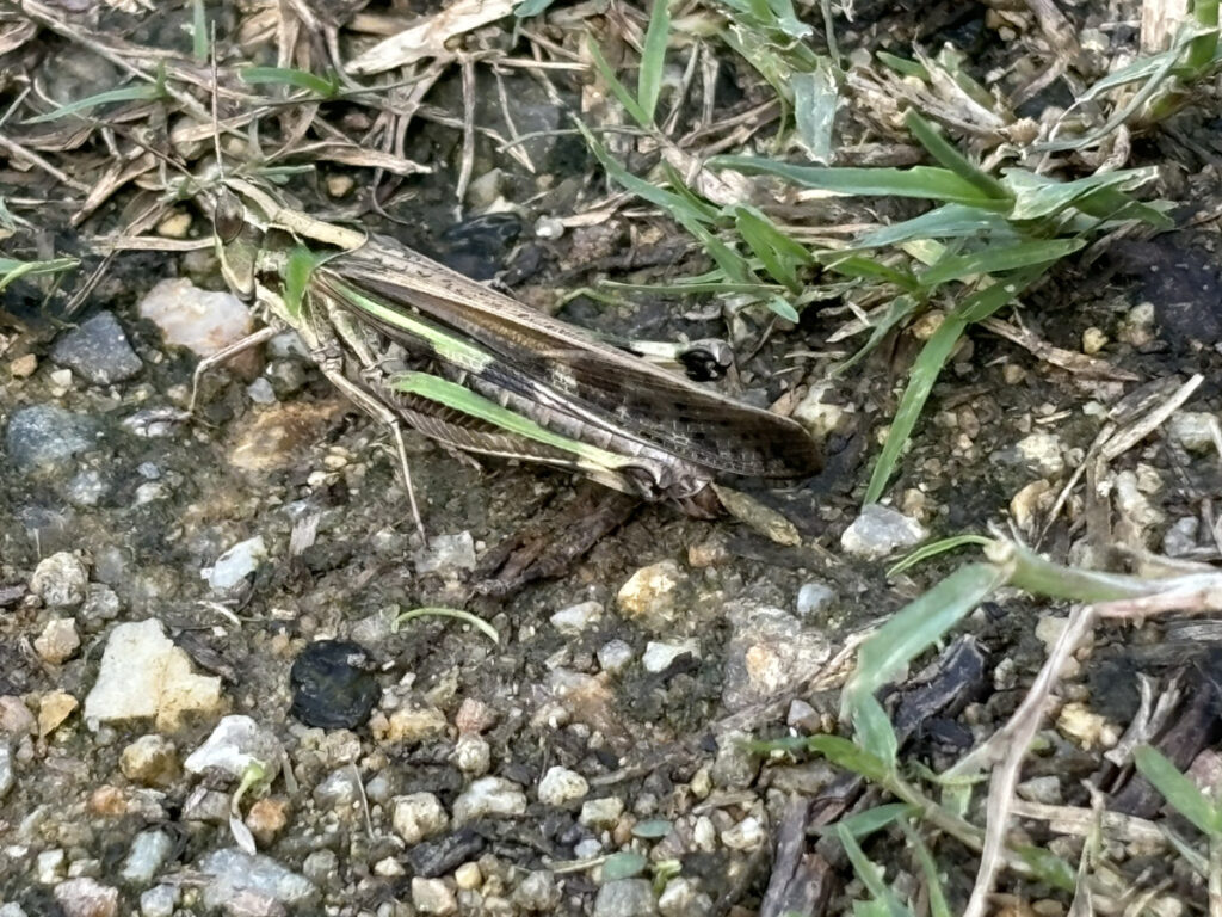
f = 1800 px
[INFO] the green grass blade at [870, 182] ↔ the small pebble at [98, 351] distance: 0.06 m
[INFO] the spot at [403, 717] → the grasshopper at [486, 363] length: 0.03 m
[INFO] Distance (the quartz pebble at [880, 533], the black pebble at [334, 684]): 0.04 m
